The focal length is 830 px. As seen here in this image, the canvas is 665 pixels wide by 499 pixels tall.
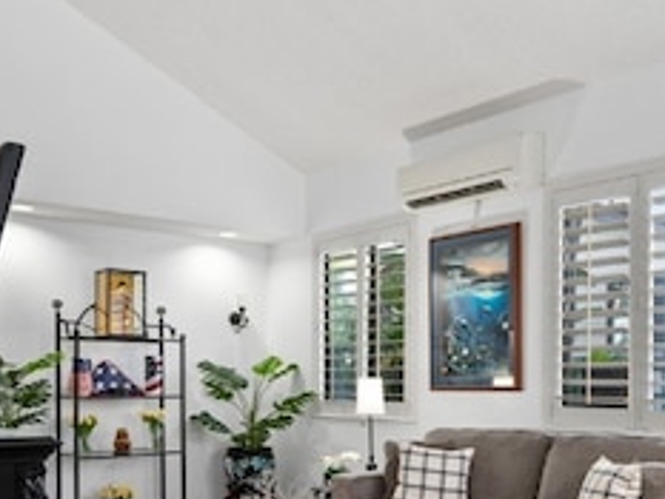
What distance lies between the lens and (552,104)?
557 cm

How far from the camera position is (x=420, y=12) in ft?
16.7

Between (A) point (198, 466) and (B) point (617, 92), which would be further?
(A) point (198, 466)

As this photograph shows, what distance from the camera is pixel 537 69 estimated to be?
5301 millimetres

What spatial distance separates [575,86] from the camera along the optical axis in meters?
5.42

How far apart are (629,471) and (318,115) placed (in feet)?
12.2

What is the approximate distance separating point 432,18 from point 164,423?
397 centimetres

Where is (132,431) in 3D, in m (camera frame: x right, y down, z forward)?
(-1.71, 1.57, 6.93)

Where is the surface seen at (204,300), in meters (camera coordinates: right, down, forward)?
(-1.18, 0.50, 7.57)

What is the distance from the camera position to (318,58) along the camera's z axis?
592cm

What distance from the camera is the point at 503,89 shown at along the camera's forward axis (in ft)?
18.3

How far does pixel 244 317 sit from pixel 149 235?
3.84ft

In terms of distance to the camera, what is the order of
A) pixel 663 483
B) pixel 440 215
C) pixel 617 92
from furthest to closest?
pixel 440 215, pixel 617 92, pixel 663 483

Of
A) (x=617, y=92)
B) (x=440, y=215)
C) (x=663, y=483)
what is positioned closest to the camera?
(x=663, y=483)

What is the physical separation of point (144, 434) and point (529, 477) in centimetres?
361

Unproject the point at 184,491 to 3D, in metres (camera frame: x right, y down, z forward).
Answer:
(-1.24, 2.02, 6.67)

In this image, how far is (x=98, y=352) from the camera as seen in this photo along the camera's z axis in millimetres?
6877

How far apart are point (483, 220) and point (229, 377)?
274 centimetres

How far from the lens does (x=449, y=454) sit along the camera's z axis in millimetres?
4867

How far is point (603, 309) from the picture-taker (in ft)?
16.6

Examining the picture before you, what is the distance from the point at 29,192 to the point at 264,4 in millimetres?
2110

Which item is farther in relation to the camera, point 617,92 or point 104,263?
point 104,263

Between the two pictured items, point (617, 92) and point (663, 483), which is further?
point (617, 92)
